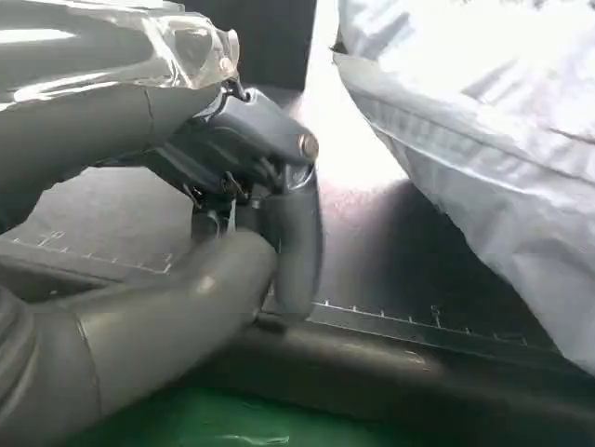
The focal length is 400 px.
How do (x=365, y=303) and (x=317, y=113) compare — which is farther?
(x=317, y=113)

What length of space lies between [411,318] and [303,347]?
0.040m

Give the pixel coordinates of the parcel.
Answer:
(520, 167)

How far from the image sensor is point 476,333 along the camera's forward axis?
5.29 inches

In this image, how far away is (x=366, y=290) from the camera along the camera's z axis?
149 mm

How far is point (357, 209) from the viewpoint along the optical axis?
0.618ft

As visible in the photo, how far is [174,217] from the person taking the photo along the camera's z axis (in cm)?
17.9

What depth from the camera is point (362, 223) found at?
180 millimetres

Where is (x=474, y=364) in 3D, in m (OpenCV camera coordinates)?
(0.056, 0.044, 0.125)

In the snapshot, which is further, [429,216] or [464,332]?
[429,216]

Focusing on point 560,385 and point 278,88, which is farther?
point 278,88

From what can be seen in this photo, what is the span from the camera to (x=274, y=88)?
30.0cm

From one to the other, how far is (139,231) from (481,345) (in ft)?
0.456

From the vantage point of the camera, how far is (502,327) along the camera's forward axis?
13.7cm

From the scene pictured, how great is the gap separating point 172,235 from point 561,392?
0.488 ft

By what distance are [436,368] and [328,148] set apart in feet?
0.470

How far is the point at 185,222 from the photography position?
0.580 feet

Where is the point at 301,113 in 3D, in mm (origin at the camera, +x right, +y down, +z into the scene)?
(3, -74, 271)
